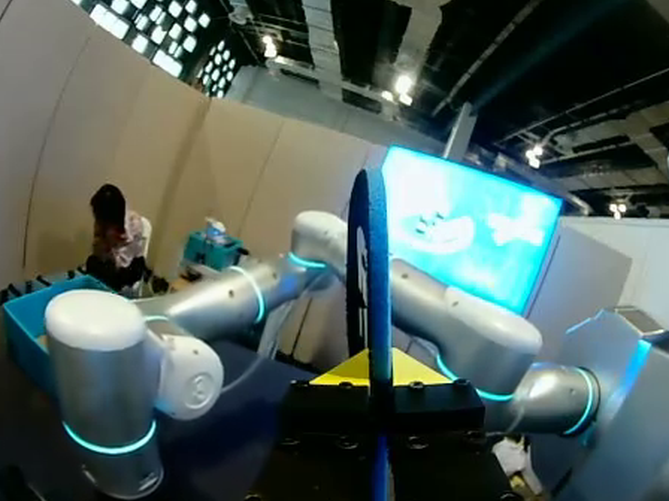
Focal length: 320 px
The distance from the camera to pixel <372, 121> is 7.884 m.
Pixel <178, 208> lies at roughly 2.653 m from the camera.
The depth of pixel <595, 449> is 0.282 m.
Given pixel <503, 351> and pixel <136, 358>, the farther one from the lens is pixel <503, 351>.
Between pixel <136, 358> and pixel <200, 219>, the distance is 2.639 m.
